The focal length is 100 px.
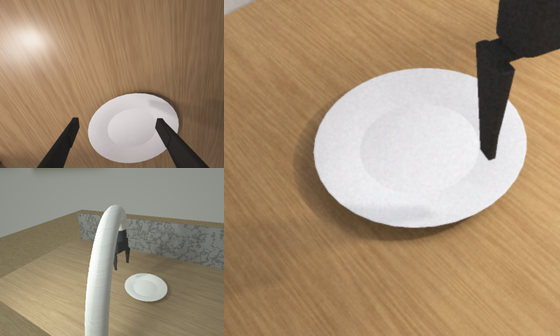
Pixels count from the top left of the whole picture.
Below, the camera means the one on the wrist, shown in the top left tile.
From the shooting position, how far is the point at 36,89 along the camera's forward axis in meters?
0.235

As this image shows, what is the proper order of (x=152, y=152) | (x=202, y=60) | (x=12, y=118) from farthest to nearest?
(x=152, y=152), (x=12, y=118), (x=202, y=60)

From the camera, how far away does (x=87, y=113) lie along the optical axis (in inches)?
10.39

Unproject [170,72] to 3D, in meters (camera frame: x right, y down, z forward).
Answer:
(0.137, -0.027, 0.231)

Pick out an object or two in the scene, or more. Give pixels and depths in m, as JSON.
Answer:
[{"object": "plate", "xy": [130, 127], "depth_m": 0.281}]

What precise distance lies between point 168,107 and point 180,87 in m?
0.060

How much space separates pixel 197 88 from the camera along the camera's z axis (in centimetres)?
24.8

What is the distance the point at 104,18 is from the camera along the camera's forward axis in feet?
0.619

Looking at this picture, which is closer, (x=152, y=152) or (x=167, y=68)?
(x=167, y=68)

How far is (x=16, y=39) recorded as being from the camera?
19.7 centimetres

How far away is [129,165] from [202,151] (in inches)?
9.94

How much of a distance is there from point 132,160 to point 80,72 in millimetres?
313

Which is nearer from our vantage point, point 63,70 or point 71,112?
point 63,70

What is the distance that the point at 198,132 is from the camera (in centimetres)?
30.2

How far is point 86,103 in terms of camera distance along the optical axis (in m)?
0.254

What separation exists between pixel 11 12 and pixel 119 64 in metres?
0.221

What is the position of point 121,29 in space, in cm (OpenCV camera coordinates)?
(2.0, -10.8, 19.6)

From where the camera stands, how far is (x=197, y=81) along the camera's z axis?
0.791ft
